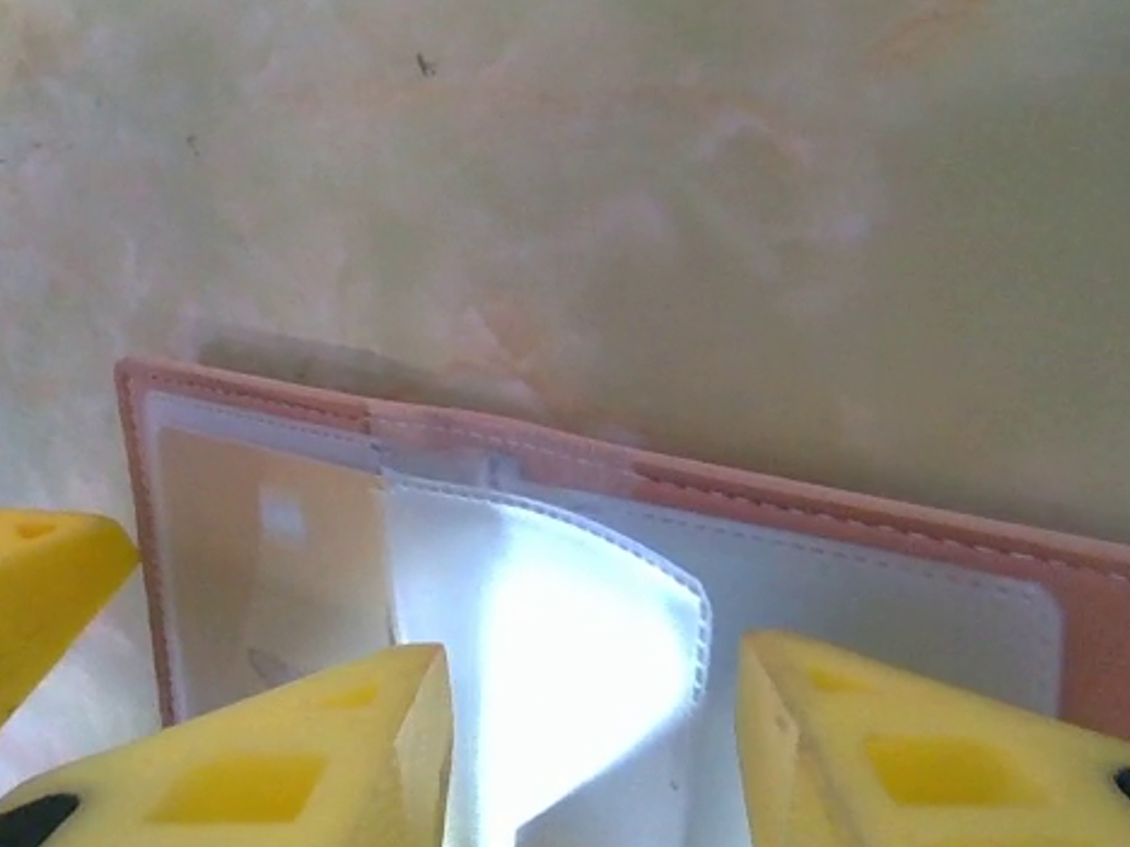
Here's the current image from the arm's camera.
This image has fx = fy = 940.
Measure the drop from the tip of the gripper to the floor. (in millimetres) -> 24 mm
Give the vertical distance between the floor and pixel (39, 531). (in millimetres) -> 17 mm
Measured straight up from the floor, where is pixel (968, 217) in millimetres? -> 0 mm
